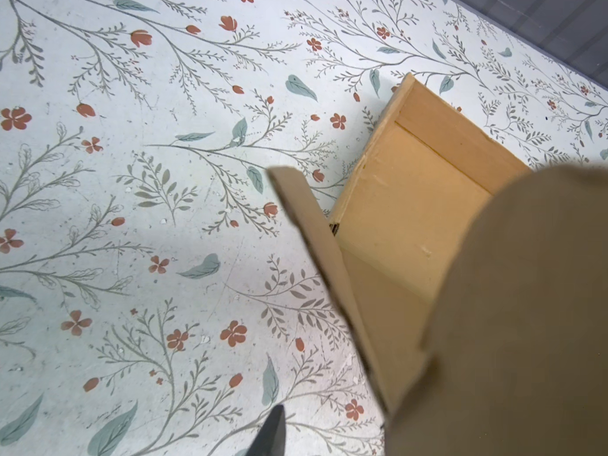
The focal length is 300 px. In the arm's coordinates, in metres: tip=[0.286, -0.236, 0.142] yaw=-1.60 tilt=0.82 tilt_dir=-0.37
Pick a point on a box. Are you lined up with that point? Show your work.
Box: pixel (432, 169)
Where the gripper would land, going straight down: (269, 382)
Error right in the image ≈ 0.153 m
Error up in the image ≈ 0.185 m
Image right, in the arm's axes = (cos(yaw), sin(yaw)) = (cos(-1.60), sin(-1.60)) = (-0.029, -1.000)
Image up, in the arm's axes = (-sin(yaw), cos(yaw)) = (1.000, -0.029)
Move = error right × image right + error up × image up = 0.153 × (-0.029, -1.000) + 0.185 × (1.000, -0.029) = (0.181, -0.158) m
New position = tip + move = (0.286, -0.236) + (0.181, -0.158) = (0.467, -0.394) m
Length of the move = √(0.181² + (-0.158)²) = 0.240 m
Lined up (within 0.02 m)? 0.240 ≥ 0.02, so no
